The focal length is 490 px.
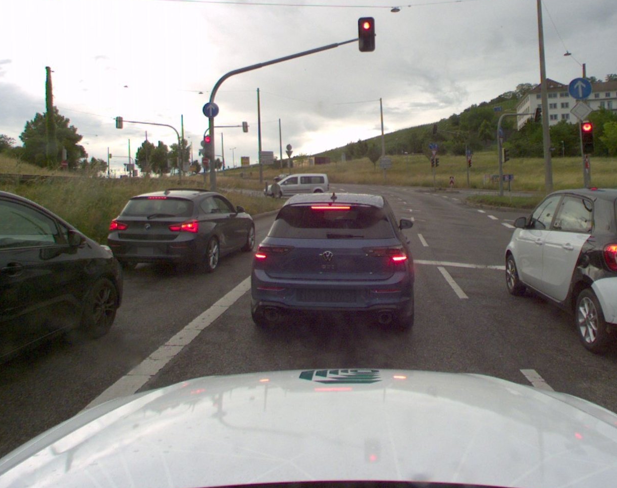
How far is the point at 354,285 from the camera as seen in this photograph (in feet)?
15.9

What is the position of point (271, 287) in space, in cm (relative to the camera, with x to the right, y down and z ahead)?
(-35, 41, 491)

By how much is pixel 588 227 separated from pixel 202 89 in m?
15.5

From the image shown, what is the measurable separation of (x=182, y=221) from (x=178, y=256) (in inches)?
22.1

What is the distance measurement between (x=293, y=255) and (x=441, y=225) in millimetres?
13586

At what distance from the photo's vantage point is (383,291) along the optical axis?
4.79 metres

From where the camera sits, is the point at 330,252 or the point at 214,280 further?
the point at 214,280

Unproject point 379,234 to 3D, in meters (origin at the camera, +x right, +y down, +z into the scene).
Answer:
(0.73, -0.10, 4.92)

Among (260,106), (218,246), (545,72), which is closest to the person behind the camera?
(218,246)

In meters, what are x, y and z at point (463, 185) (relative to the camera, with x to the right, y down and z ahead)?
(17.03, -6.37, 52.16)

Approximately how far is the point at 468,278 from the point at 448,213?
15.1 meters

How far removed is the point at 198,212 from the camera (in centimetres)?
864

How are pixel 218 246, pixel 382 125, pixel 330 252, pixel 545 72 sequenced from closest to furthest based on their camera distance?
1. pixel 330 252
2. pixel 218 246
3. pixel 545 72
4. pixel 382 125

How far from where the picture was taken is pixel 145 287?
799 centimetres

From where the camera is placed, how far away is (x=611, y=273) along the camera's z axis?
4295mm

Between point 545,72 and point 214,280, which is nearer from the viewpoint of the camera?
point 214,280

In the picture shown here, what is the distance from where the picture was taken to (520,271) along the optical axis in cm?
666

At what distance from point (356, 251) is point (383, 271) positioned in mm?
333

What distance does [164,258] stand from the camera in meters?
8.22

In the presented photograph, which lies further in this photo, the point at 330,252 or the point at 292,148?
the point at 292,148

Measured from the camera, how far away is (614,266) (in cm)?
434

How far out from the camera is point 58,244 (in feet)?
15.3

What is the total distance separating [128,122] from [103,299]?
39.5 m
